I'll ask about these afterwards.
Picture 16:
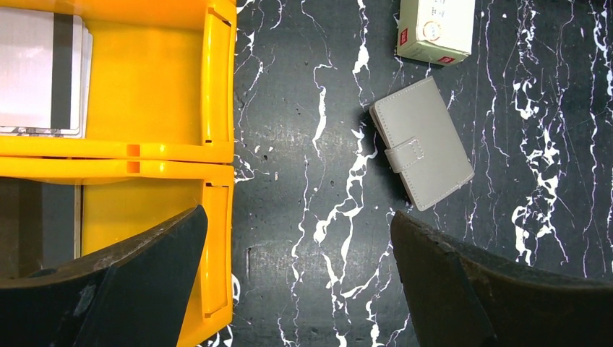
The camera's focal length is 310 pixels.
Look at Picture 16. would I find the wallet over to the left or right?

Right

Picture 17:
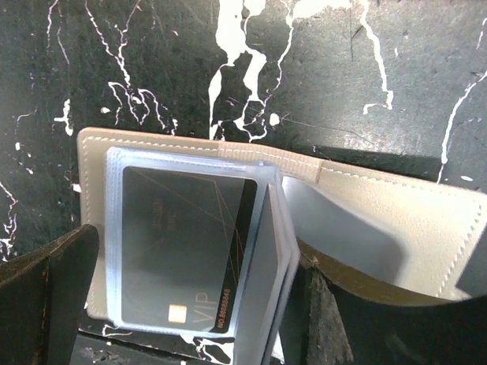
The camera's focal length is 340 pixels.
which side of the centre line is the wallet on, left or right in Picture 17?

Right

